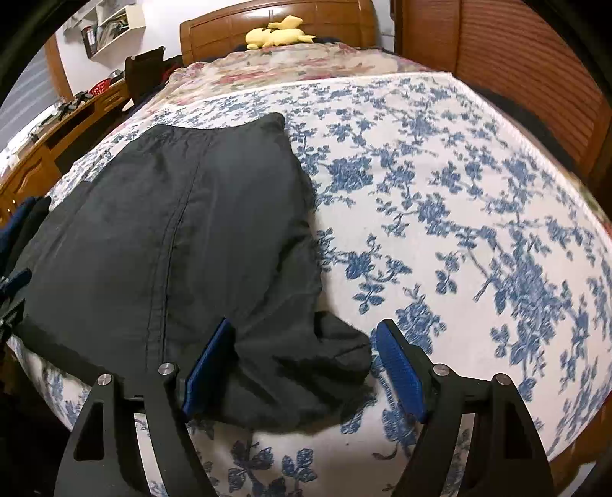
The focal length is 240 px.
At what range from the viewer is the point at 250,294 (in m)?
0.122

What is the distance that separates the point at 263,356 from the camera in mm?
96

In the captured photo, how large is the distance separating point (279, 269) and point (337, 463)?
0.121m

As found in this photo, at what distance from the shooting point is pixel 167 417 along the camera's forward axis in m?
0.048

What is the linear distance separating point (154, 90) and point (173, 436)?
5.360ft

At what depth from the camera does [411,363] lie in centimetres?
7.0

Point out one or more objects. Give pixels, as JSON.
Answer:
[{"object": "desk", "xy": [52, 133]}, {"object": "flowered sheet", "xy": [459, 214]}, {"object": "garment", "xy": [184, 245]}]

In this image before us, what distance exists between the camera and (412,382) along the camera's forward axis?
0.064 metres

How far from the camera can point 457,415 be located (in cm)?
4.6

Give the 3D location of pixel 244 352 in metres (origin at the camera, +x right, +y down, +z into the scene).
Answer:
(-0.026, 0.041, 0.099)

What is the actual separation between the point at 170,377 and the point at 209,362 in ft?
0.060

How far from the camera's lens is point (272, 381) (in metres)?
0.097

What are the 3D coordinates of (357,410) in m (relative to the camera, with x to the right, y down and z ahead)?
(0.032, 0.087, 0.117)

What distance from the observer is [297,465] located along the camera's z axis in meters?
0.102

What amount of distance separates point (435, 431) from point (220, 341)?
0.085 m
